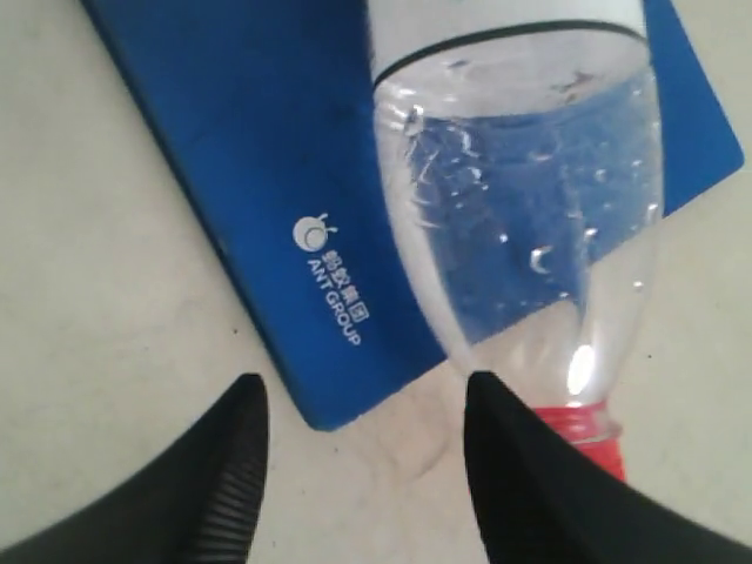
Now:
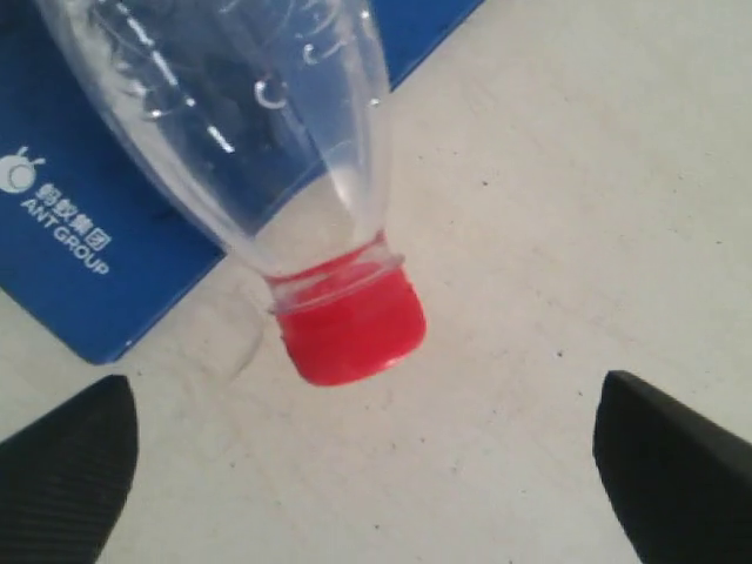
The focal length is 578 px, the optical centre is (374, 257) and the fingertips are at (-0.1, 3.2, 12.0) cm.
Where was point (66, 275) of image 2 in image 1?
[324, 336]
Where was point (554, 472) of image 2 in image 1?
out of view
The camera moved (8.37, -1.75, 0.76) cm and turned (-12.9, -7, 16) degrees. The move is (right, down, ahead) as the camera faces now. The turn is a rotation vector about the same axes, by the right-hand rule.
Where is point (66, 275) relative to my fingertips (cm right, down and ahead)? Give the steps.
Match in image 1: (324, 336)
Lens distortion: small
With the camera's turn undone = (324, 336) rotated by (12.9, 7, -16) degrees = (400, 208)
Parallax in x = 400 - 66 = 334 px
Pixels from centre = 400 - 374 = 26 px
Depth = (focal length × move right - pixels from centre × move ahead) / parallax = (578 × 8.37 - 26 × 0.76) / 334 = (4837.86 - 19.76) / 334 = 4818.1 / 334 = 14.4 cm
Right of the camera = (x - centre x) × depth / focal length = (66 - 374) × 14.4 / 578 = -7.7 cm
Down from the camera = (y - centre y) × depth / focal length = (275 - 257) × 14.4 / 578 = 0.4 cm
From the fingertips = (right, down, depth) - fingertips = (-7.7, 0.4, 14.4) - (-0.1, 3.2, 12.0) = (-7.6, -2.8, 2.4) cm
Would closing now pinch that exact spot? no
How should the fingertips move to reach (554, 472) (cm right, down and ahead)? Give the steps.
Match in image 1: out of view, so can't triangulate
Depth by eye ≈ 17.8 cm
Right of the camera = (x - centre x) × depth / focal length = (554 - 374) × 17.8 / 578 = 5.5 cm
Down from the camera = (y - centre y) × depth / focal length = (472 - 257) × 17.8 / 578 = 6.6 cm
From the fingertips = (right, down, depth) - fingertips = (5.5, 6.6, 17.8) - (-0.1, 3.2, 12.0) = (5.6, 3.4, 5.8) cm
Would closing now pinch that exact spot? no
